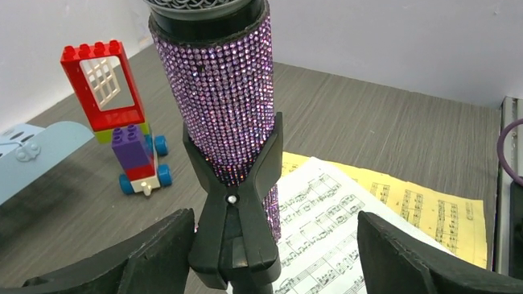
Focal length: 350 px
The forward distance from the fingertips along the tool axis to the white printed score sheet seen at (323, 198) is 17.8cm.
The forward distance from the fingertips along the tool axis to the mic seen at (209, 21) is 1.7cm.
Lining my fingers up with the white printed score sheet takes a sideways move of 5.5cm right.
